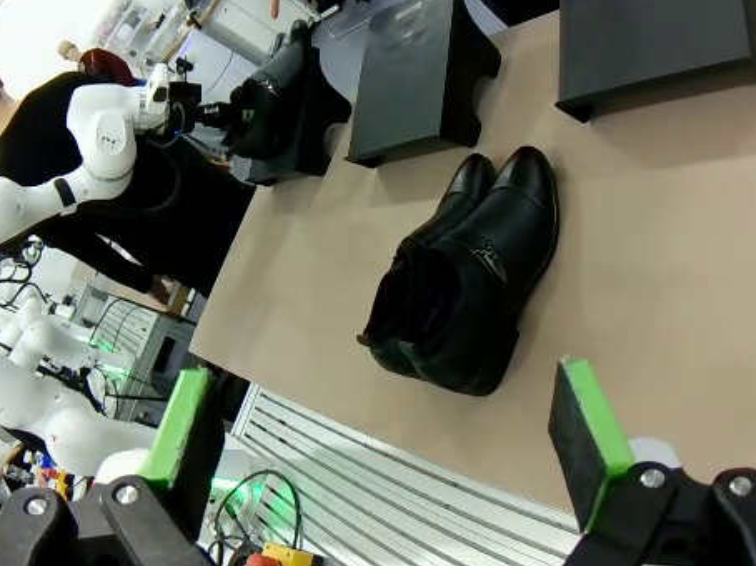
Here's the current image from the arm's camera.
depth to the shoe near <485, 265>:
55.1 cm.
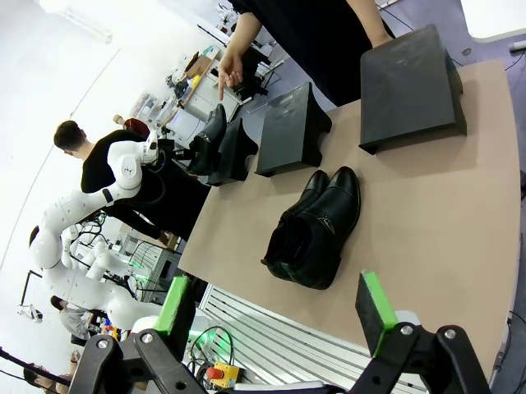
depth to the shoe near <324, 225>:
55.1 cm.
